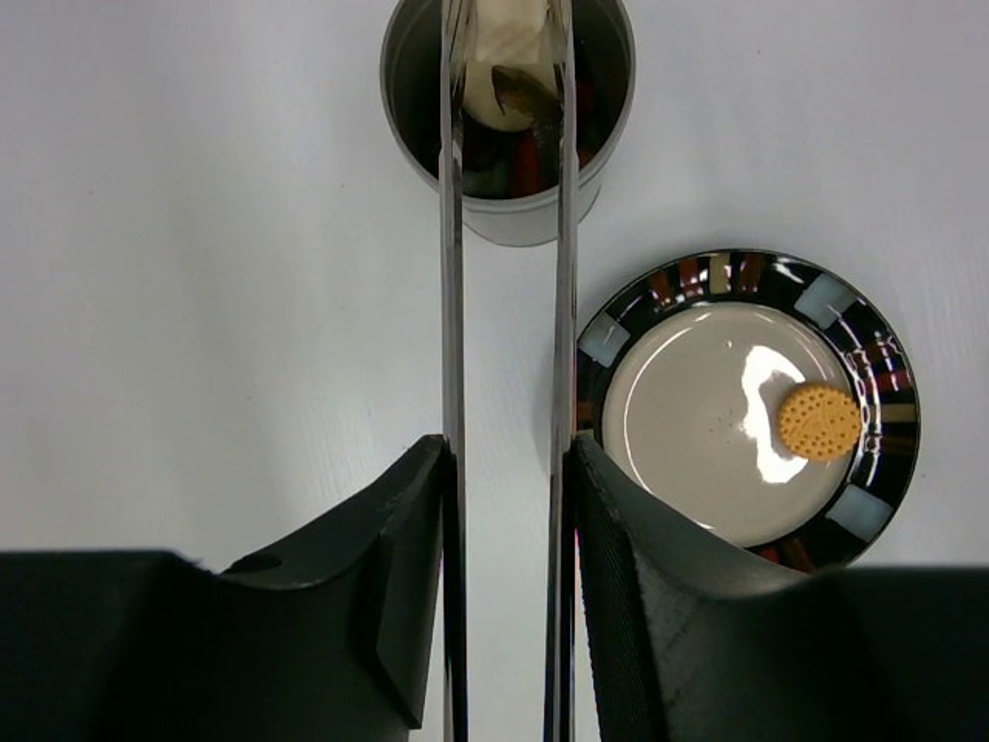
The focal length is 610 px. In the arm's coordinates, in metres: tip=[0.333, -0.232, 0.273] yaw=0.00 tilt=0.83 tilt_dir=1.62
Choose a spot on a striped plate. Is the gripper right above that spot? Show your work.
Striped plate: pixel (866, 331)
Spot straight below the gripper: (531, 383)
Offset right in the image ≈ 0.205 m
Offset up in the image ≈ 0.034 m
Image right, in the arm's axes = (cos(yaw), sin(yaw)) = (cos(0.00), sin(0.00)) = (1.000, 0.000)
Image up, in the arm's axes = (-sin(yaw), cos(yaw)) = (0.000, 1.000)
Move = offset right * image right + offset up * image up = 0.205 * (1.000, 0.000) + 0.034 * (0.000, 1.000) = (0.205, 0.034) m
Goal = tip + move = (0.333, -0.232) + (0.205, 0.034) = (0.538, -0.198) m
Length of the move = sqrt(0.205^2 + 0.034^2) = 0.208 m
Lined up (within 0.02 m)? 0.208 >= 0.02, so no
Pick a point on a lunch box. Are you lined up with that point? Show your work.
Lunch box: pixel (611, 93)
Spot straight below the gripper: (531, 383)
Offset right in the image ≈ 0.039 m
Offset up in the image ≈ 0.138 m
Image right, in the arm's axes = (cos(yaw), sin(yaw)) = (cos(0.00), sin(0.00)) = (1.000, 0.000)
Image up, in the arm's axes = (-sin(yaw), cos(yaw)) = (0.000, 1.000)
Move = offset right * image right + offset up * image up = 0.039 * (1.000, 0.000) + 0.138 * (0.000, 1.000) = (0.039, 0.138) m
Goal = tip + move = (0.333, -0.232) + (0.039, 0.138) = (0.372, -0.094) m
Length of the move = sqrt(0.039^2 + 0.138^2) = 0.143 m
Lined up (within 0.02 m)? 0.143 >= 0.02, so no
